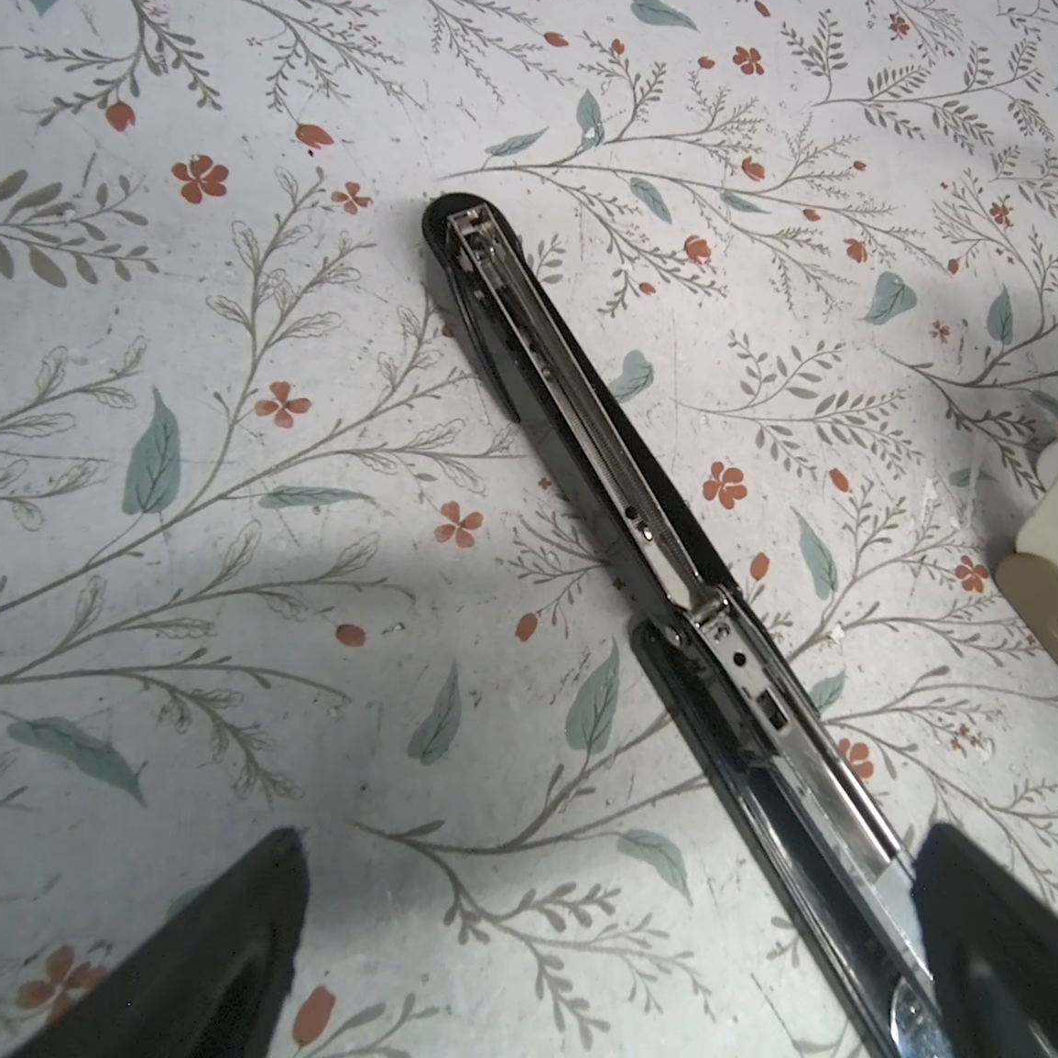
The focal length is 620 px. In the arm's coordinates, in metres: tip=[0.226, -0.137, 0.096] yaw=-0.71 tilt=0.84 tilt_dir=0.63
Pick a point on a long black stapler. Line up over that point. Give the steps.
Long black stapler: at (587, 436)
Where the gripper would land: (525, 812)
Error right in the image ≈ 0.010 m
Error up in the image ≈ 0.097 m
Image right, in the arm's axes = (cos(yaw), sin(yaw)) = (cos(-0.71), sin(-0.71)) = (0.758, -0.652)
Image up, in the arm's axes = (-sin(yaw), cos(yaw)) = (0.652, 0.758)
Move = error right · image right + error up · image up = 0.010 · (0.758, -0.652) + 0.097 · (0.652, 0.758) = (0.071, 0.067) m
Target = tip + move = (0.226, -0.137) + (0.071, 0.067) = (0.297, -0.070) m
Distance to move = √(0.071² + 0.067²) = 0.098 m
Lined up before the move (within 0.02 m)? 0.098 ≥ 0.02, so no
